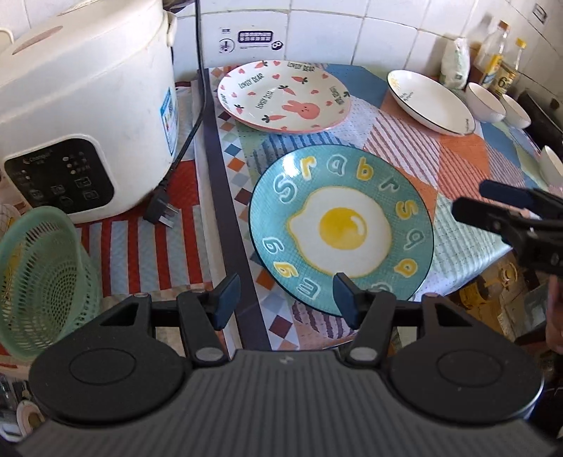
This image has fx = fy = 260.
What is the depth value of point 365,101?
[A] 0.417 m
[B] 0.247 m
[C] 0.704 m
[D] 0.147 m
A
For my depth test, please say which of point 187,208 and point 416,277 is the farther object.
[A] point 187,208
[B] point 416,277
A
Can you measure point 416,277 to point 503,304?
[A] 0.384 m
[B] 0.722 m
[C] 1.358 m
C
Figure out the depth difference between point 503,304 and the closer point 400,195
[A] 0.992 m
[B] 0.501 m
[C] 0.705 m
C
I'd like the distance from the camera to point 287,284.
[A] 1.021 m
[B] 0.228 m
[C] 0.483 m
B
What depth does the camera see point 147,101 at?
[A] 0.323 m
[B] 0.113 m
[C] 0.191 m
C
In the actual world, point 365,101 is how far from point 187,208?
[A] 0.727 m
[B] 0.505 m
[C] 0.351 m
[D] 0.243 m
C
Roughly how far is point 147,101 from point 287,284 in the actual scene?
[A] 0.206 m
[B] 0.367 m
[C] 0.116 m
A
